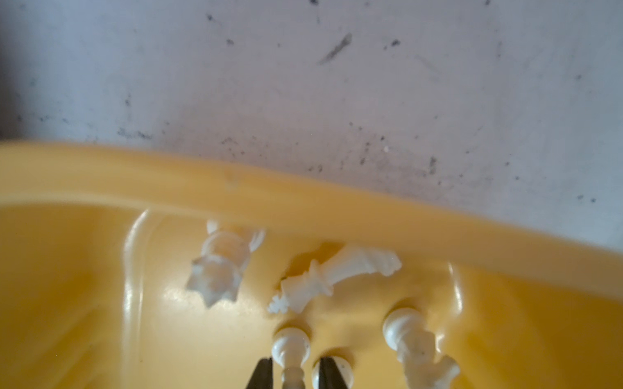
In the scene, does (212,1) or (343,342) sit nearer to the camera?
(212,1)

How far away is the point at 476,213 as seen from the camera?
0.108m

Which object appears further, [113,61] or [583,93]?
[583,93]

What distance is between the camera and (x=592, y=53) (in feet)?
0.323

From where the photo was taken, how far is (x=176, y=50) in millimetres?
83

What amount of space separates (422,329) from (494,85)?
0.085 metres

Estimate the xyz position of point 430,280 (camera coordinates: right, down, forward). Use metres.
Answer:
(0.046, 0.032, 0.108)

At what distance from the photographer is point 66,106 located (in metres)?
0.082

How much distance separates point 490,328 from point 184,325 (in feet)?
0.378

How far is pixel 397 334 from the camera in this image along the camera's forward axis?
0.107 meters

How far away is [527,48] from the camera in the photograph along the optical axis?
0.314 feet

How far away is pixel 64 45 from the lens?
0.078m

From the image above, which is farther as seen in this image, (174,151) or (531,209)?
(531,209)

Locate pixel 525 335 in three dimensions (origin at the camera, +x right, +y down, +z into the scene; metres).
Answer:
(0.068, 0.043, 0.089)

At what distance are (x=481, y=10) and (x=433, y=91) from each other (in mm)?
24

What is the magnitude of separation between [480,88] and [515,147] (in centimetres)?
2.5

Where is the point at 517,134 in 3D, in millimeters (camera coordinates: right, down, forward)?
(72, -19, 102)

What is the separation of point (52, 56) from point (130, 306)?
0.259 ft

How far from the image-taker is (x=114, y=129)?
85 millimetres

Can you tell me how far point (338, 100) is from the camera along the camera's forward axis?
92 millimetres

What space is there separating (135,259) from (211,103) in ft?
0.186
